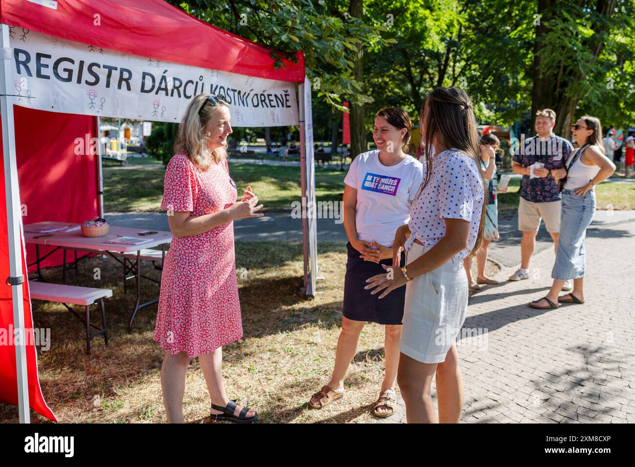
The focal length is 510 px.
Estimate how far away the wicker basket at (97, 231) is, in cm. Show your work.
Opposite edges: (81, 232), (109, 229)
Physical size ≈ 31.1 cm
Size in pixels = sqrt((109 - 81)^2 + (232 - 229)^2) = 28 px
Depth = focal length * physical size / size in pixels = 510 * 31.1 / 28 = 566.5 cm
